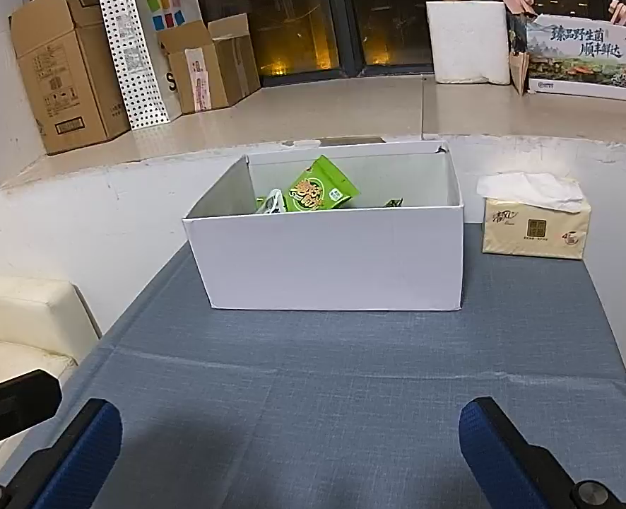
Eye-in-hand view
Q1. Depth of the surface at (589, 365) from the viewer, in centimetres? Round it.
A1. 34 cm

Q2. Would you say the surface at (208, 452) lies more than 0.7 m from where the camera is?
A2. no

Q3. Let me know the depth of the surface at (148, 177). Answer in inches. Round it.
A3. 27 in

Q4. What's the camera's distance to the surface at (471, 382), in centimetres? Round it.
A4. 35 cm

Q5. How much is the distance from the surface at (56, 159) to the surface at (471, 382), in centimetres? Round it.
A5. 98 cm

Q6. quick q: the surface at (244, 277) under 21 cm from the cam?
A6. no

